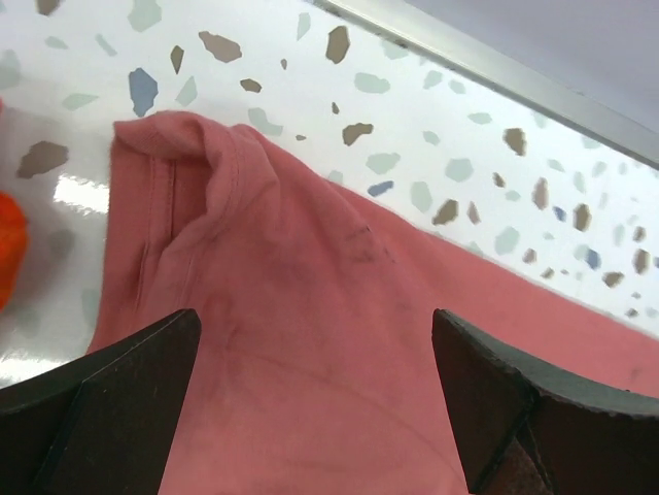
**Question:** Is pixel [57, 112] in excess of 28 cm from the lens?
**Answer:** No

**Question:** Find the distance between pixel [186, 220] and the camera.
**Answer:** Roughly 18.9 cm.

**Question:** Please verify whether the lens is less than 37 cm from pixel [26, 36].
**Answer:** Yes

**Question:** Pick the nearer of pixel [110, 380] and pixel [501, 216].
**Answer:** Pixel [110, 380], I think.

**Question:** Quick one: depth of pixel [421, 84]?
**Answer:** Approximately 23.1 cm.

